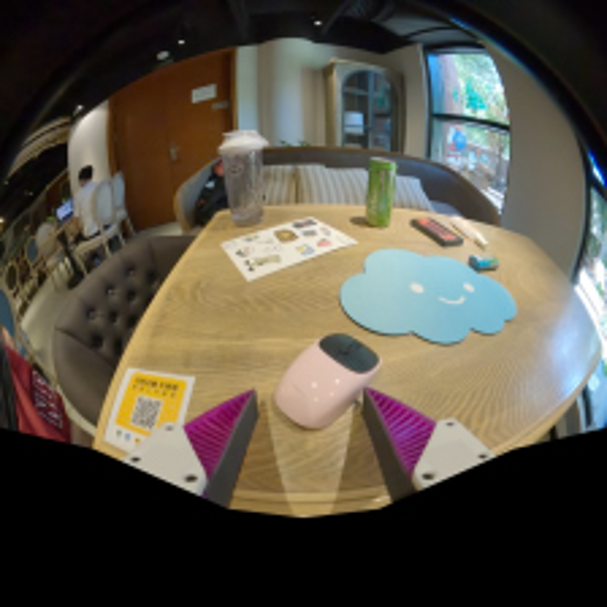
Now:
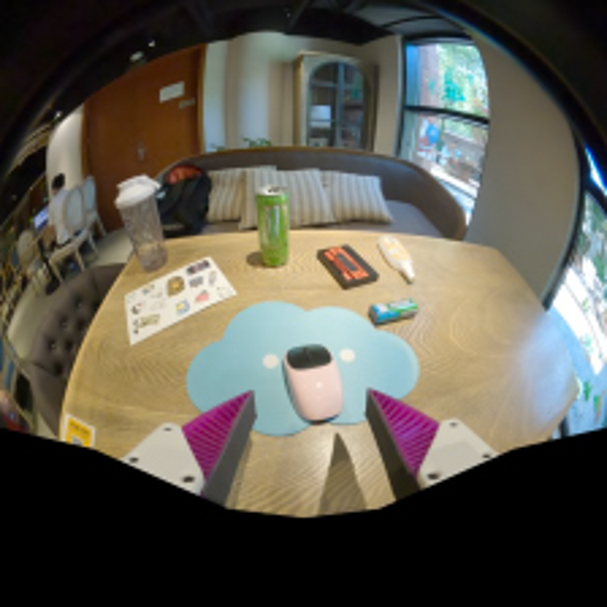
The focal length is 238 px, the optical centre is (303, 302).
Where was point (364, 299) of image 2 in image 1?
[460, 255]
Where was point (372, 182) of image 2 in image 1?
[415, 183]
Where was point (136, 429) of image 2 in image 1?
[281, 363]
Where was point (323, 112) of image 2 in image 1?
[356, 118]
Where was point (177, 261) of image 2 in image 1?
[275, 220]
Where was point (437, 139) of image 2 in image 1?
[464, 145]
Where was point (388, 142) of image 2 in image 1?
[419, 148]
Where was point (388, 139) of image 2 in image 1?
[419, 146]
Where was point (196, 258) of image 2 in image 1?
[297, 218]
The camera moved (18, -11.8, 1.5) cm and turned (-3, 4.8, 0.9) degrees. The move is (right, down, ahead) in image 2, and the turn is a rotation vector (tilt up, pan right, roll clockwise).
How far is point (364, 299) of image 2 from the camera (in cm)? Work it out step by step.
Match in image 1: (460, 255)
Lens distortion: too large to triangulate
Depth by eye ~ 40.8 cm
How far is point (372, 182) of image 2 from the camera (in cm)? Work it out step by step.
Match in image 1: (415, 183)
Lens distortion: too large to triangulate
Depth by eye ~ 123.7 cm
